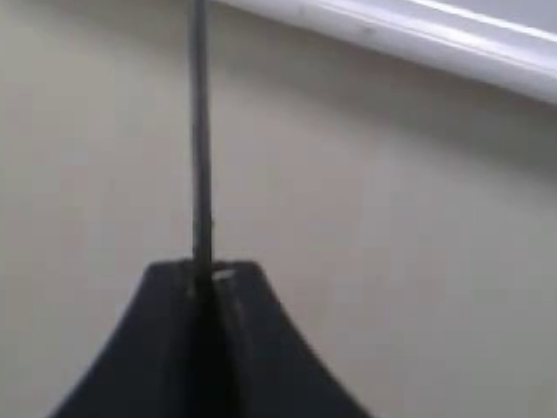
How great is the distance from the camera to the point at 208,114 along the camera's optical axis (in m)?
0.211

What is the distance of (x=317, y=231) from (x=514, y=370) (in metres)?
0.052

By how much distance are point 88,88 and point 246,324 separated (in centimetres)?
13.3

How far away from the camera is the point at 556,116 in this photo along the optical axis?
0.204 m

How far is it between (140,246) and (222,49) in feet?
0.178

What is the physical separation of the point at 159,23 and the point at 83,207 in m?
0.052

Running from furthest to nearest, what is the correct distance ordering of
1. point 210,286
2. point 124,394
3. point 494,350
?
point 494,350
point 210,286
point 124,394

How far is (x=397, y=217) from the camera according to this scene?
204mm

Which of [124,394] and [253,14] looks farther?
[253,14]

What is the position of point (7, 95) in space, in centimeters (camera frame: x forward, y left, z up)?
(21.7, 7.2, 3.0)

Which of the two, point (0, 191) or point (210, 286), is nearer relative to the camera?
point (210, 286)

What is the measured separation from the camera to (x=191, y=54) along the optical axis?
8.32 inches

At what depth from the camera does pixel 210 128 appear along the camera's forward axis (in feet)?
0.692

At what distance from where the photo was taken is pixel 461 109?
206 mm

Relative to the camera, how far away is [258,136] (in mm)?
210

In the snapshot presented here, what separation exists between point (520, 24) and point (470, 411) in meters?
0.089

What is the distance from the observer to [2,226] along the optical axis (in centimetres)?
21.3

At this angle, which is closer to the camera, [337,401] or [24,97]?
[337,401]

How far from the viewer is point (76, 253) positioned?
0.211 m

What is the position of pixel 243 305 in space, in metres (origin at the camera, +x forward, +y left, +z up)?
(0.103, 0.004, -0.011)

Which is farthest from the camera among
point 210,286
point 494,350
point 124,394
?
point 494,350

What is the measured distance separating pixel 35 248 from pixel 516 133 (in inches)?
4.73

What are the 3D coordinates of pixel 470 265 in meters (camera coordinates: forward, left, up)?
(0.202, -0.043, -0.012)
